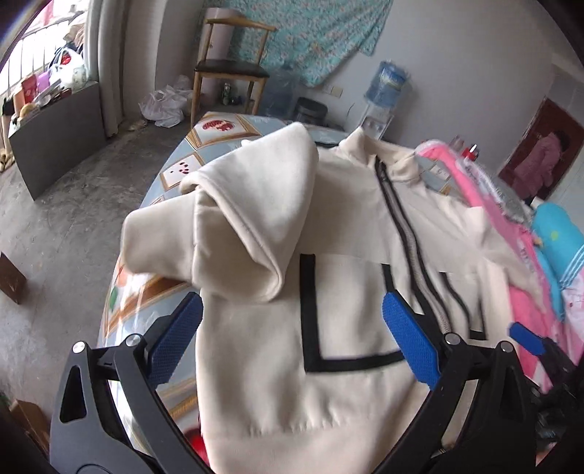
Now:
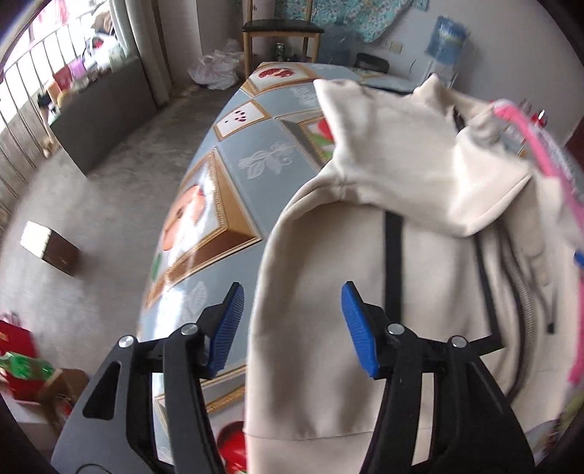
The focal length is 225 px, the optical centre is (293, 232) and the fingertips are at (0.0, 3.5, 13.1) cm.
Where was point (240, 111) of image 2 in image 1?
[184, 162]
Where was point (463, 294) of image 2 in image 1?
[374, 315]
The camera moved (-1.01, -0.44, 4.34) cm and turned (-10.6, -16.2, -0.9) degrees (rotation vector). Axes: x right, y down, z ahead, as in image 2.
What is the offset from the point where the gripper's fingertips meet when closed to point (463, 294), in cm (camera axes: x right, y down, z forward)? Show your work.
Match in image 1: (374, 315)
Lens distortion: too large to triangulate
Depth by eye ≈ 14.1 cm
Right of the camera ≈ 14.0 cm
Down from the camera ≈ 5.1 cm
Offset = (right, down, depth) - fingertips = (14.0, 5.1, 14.1) - (0.0, 3.5, 13.1) = (14.0, 1.6, 1.0) cm
Between the fingers? no
